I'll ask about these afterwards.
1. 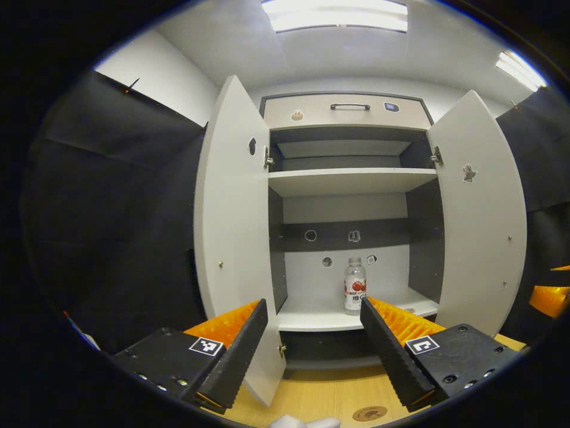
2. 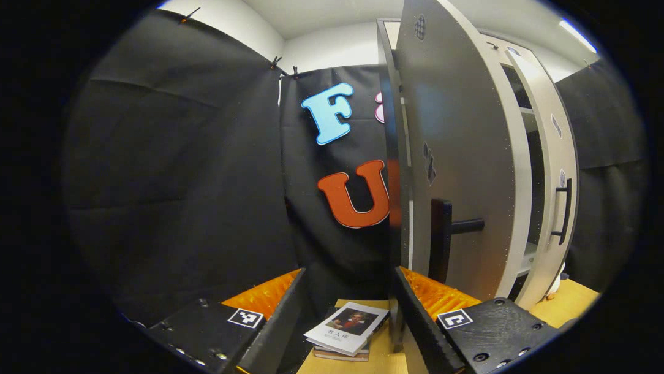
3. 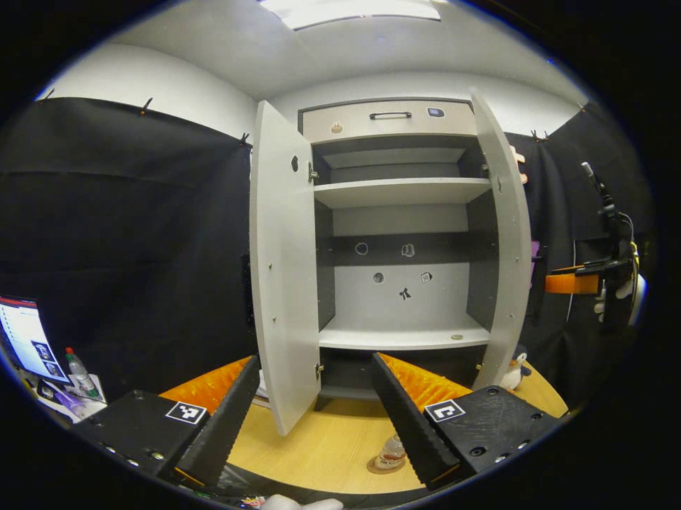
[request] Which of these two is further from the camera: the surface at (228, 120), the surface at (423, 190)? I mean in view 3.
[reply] the surface at (228, 120)
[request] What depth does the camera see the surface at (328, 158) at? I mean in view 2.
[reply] 908 mm
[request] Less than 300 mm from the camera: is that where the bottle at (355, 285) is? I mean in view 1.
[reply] no
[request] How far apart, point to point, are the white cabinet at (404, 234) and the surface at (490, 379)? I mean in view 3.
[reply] 564 mm
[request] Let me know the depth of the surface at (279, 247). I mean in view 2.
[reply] 814 mm
